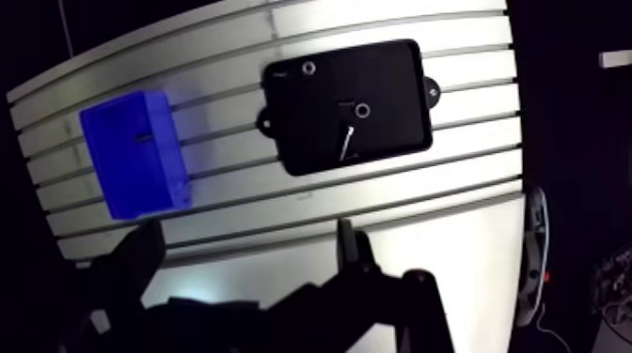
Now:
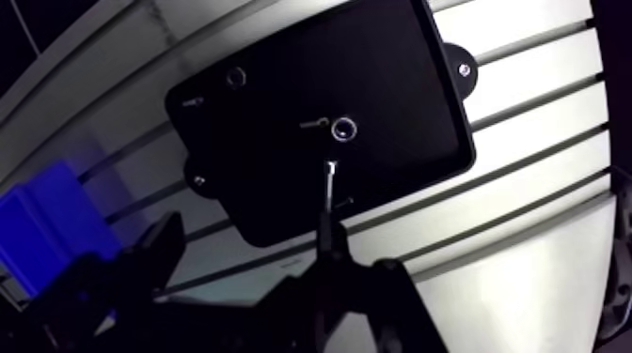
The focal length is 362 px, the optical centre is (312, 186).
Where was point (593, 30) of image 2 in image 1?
[516, 84]
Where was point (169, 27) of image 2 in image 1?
[276, 28]
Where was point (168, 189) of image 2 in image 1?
[239, 128]
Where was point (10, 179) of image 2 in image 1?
[100, 96]
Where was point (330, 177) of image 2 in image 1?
[348, 137]
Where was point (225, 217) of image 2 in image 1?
[275, 153]
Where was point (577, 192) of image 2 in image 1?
[498, 187]
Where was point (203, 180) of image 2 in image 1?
[269, 124]
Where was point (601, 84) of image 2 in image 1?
[518, 117]
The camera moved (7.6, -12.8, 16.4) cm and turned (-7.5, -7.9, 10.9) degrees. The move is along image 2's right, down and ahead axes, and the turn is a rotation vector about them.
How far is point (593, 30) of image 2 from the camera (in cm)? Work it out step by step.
Same point in image 1: (516, 84)
Lens distortion: too large to triangulate
Depth ≈ 21.4 cm
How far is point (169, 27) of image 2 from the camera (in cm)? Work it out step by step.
Same point in image 1: (276, 28)
Lens distortion: too large to triangulate
Depth ≈ 23.6 cm
